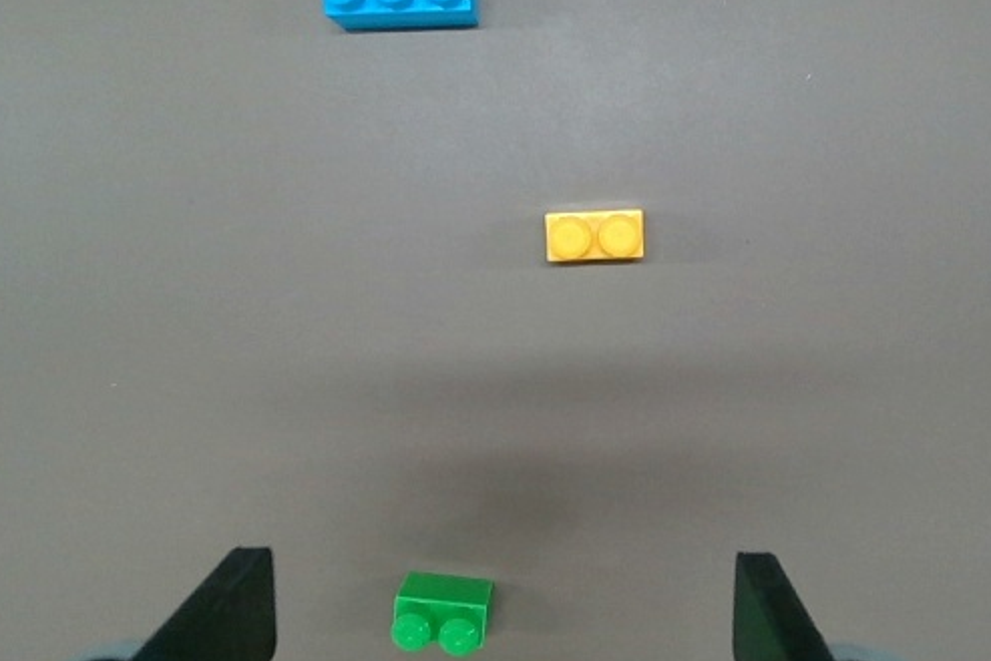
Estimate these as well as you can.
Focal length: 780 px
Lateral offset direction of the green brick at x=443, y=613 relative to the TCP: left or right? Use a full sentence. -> To center on the green brick at x=443, y=613, the arm must translate left.
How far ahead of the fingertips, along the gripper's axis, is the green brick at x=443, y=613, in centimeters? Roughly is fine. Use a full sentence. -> Projected onto the approach axis, the distance from the fingertips to the green brick at x=443, y=613 comes to 34 cm.
